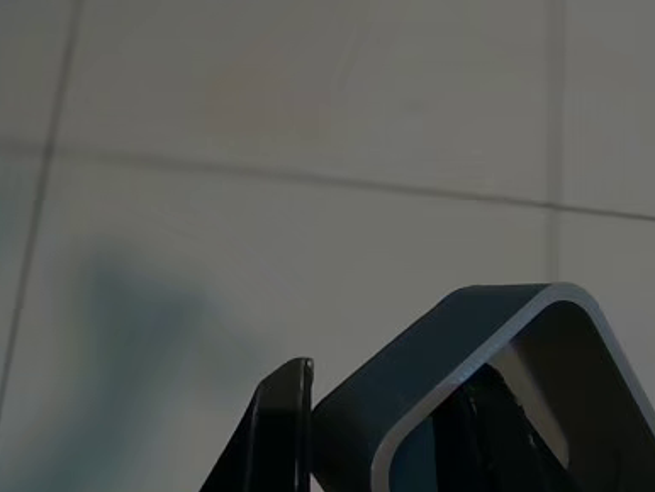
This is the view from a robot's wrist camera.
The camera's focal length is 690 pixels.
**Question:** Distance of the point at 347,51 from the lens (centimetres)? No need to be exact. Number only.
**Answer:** 86

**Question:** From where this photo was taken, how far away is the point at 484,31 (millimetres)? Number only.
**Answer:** 870

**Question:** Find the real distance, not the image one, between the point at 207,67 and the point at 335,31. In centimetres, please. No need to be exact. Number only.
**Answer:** 16

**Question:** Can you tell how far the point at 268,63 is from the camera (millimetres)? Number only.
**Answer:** 847

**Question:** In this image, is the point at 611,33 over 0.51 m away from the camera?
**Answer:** Yes.

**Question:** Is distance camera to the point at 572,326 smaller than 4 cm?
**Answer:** No.

